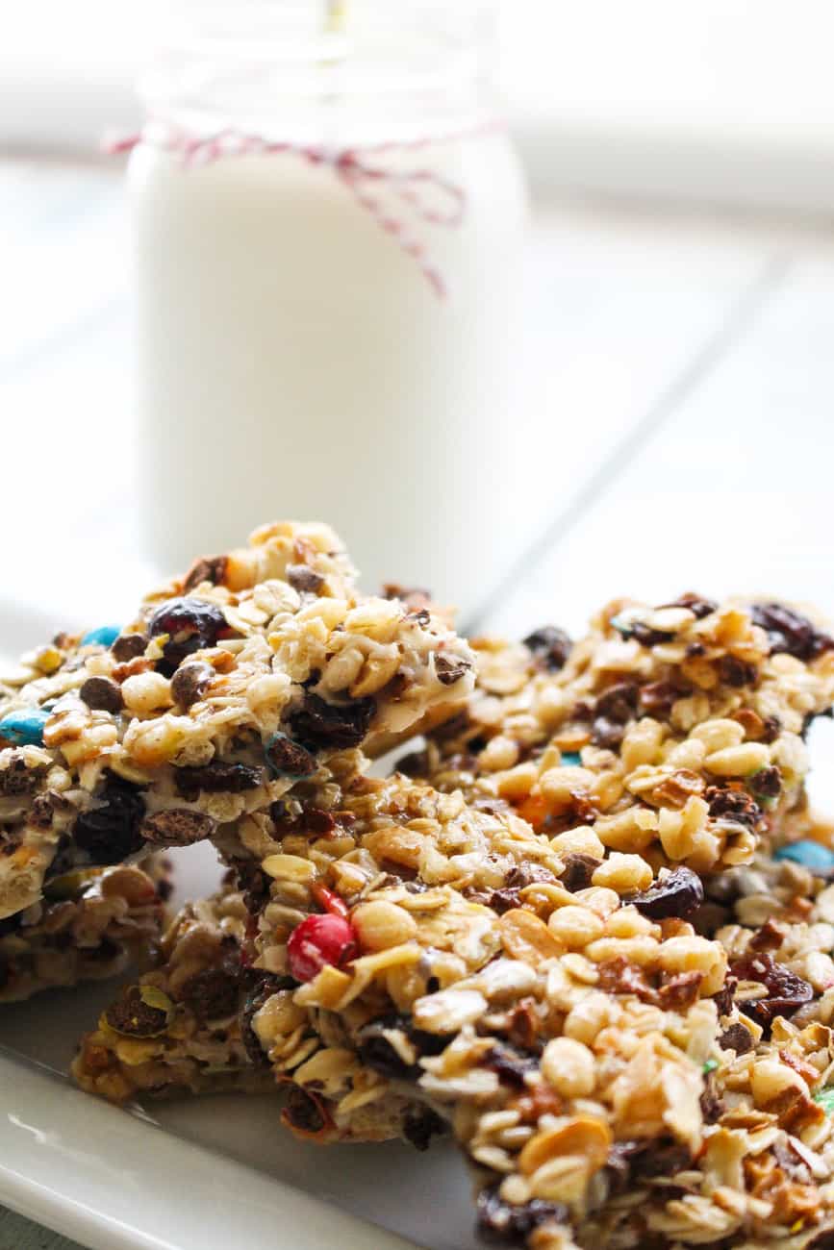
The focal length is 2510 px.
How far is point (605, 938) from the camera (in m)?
0.338
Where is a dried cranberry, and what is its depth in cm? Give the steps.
Position in the image: (215, 779)
Endpoints: (174, 783), (263, 775)
Apparent size = sqrt((263 - 174)**2 + (783 - 775)**2) = 89 px
True size ~ 1.2 cm
Distance from the camera = focal length * true size / apparent size = 2510 * 1.2 / 89 = 33.8 cm
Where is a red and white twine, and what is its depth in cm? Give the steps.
Position in the image: (346, 171)
Endpoints: (107, 145), (463, 216)
Apparent size = sqrt((463 - 107)**2 + (216 - 145)**2) = 363 px
True size ~ 6.8 cm
Distance from the camera = focal length * true size / apparent size = 2510 * 6.8 / 363 = 47.0 cm
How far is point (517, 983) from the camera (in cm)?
32.9
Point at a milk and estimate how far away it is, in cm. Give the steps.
Position in the image: (329, 361)
Endpoints: (239, 158), (464, 615)
Apparent size = sqrt((464 - 239)**2 + (615 - 158)**2) = 509 px
True size ~ 9.8 cm
Distance from the camera = focal length * true size / apparent size = 2510 * 9.8 / 509 = 48.3 cm
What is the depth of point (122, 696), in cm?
35.2
